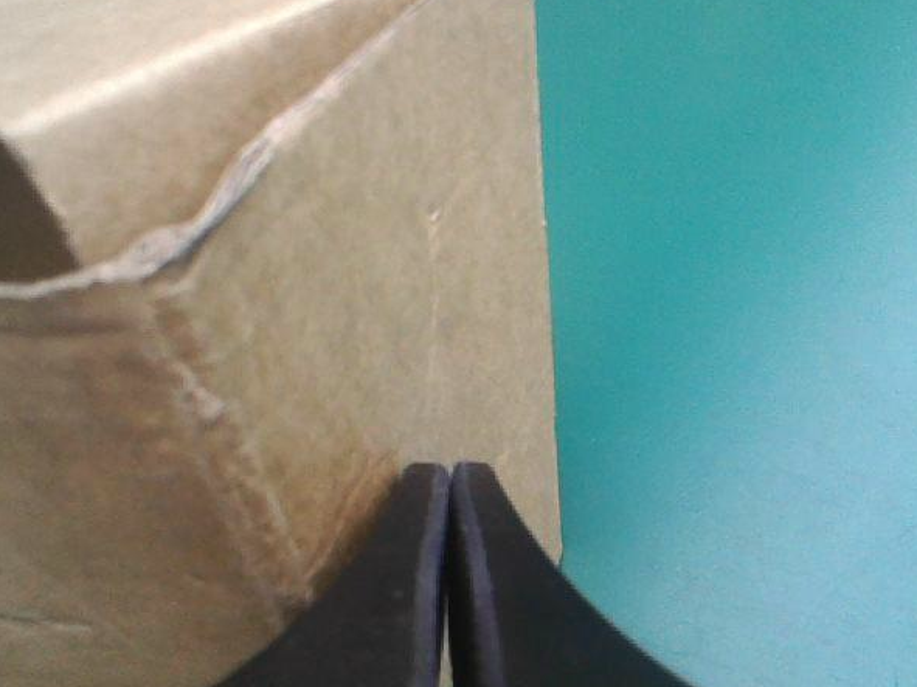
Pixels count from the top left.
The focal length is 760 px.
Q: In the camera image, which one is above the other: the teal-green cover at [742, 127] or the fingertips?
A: The teal-green cover at [742, 127].
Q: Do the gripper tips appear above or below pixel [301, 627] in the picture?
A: Above.
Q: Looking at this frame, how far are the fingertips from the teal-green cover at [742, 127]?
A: 25.2 cm.
